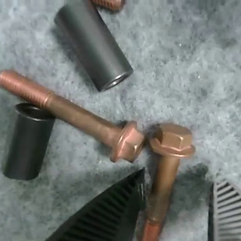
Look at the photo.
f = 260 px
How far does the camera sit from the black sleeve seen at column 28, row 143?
4.6 inches.
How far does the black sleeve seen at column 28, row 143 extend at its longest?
1.4 inches.
